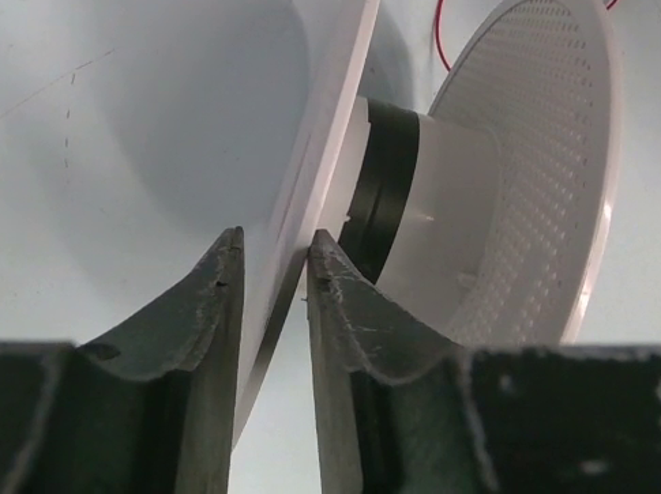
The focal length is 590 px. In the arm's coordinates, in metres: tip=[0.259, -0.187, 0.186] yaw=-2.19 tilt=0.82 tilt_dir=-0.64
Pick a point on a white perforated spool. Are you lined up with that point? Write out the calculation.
White perforated spool: at (529, 91)
Going straight down, the gripper lands at: (276, 243)
Gap right in the picture ≈ 0.079 m
Gap up in the picture ≈ 0.040 m
Picture right, in the arm's axes = (cos(yaw), sin(yaw)) = (cos(-2.19), sin(-2.19)) = (-0.580, -0.814)
Picture up, in the arm's axes = (-sin(yaw), cos(yaw)) = (0.814, -0.580)
Move = gap right × picture right + gap up × picture up = 0.079 × (-0.580, -0.814) + 0.040 × (0.814, -0.580) = (-0.013, -0.088) m
Goal = tip + move = (0.259, -0.187) + (-0.013, -0.088) = (0.246, -0.275) m
Length of the move = √((-0.013)² + (-0.088)²) = 0.089 m
Lined up (within 0.02 m)? 0.089 ≥ 0.02, so no
